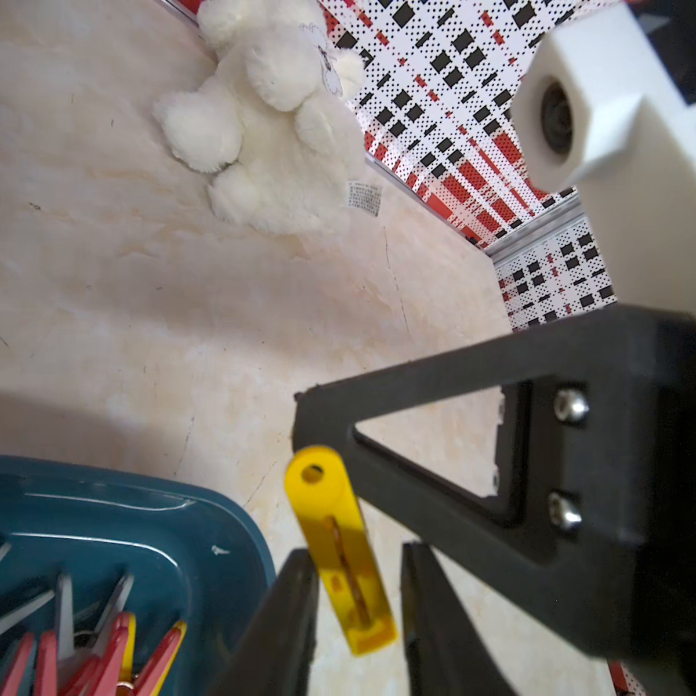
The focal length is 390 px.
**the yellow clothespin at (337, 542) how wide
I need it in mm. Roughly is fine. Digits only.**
12

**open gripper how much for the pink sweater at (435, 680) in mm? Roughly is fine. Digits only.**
No pink sweater in this image.

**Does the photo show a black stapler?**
Nope.

